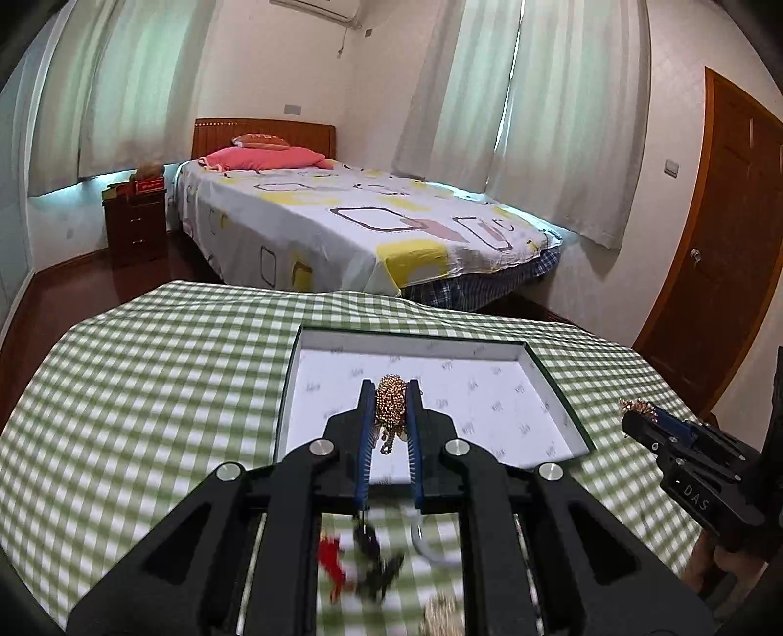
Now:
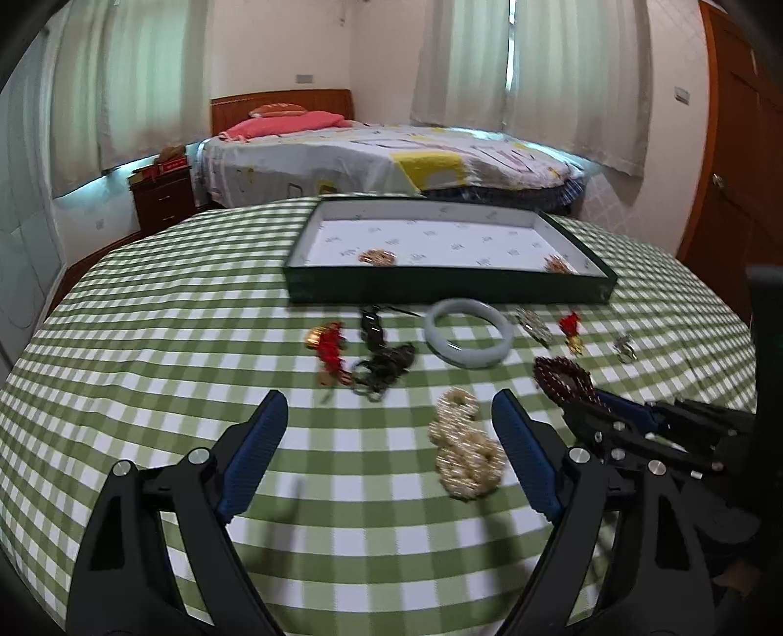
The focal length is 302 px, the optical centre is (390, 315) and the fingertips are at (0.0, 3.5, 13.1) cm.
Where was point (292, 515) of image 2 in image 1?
out of view
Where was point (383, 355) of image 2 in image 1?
[379, 568]
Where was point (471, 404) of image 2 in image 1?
[451, 604]
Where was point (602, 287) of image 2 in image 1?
[580, 459]
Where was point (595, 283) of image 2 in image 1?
[576, 458]
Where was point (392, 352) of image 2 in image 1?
[386, 565]
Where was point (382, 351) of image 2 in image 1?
[378, 563]
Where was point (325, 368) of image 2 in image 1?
[329, 577]
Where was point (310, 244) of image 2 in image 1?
[292, 394]
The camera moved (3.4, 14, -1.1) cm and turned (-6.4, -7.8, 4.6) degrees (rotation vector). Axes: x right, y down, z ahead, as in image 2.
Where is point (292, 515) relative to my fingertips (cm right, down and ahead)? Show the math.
In image 1: out of view, so can't triangulate
Depth ≈ 11.4 cm
Right of the camera ≈ -4.6 cm
Down from the camera ≈ 9.4 cm
From the fingertips = (right, down, depth) − fingertips = (-4.6, 9.4, 11.4) − (0.0, 3.5, 13.1) = (-4.6, 5.9, -1.7) cm
Would the fingertips close on that exact spot? no
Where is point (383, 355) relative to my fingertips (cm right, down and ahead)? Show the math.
In image 1: (379, 568)
Lens distortion: too large to triangulate
Depth ≈ 19.2 cm
Right of the camera = (x − centre x) × depth ÷ focal length = (383 − 390) × 19.2 ÷ 302 = -0.4 cm
Down from the camera = (y − centre y) × depth ÷ focal length = (355 − 315) × 19.2 ÷ 302 = 2.5 cm
From the fingertips = (right, down, depth) − fingertips = (-0.4, 2.5, 19.2) − (0.0, 3.5, 13.1) = (-0.4, -1.0, 6.1) cm
Would the fingertips close on that exact spot? no
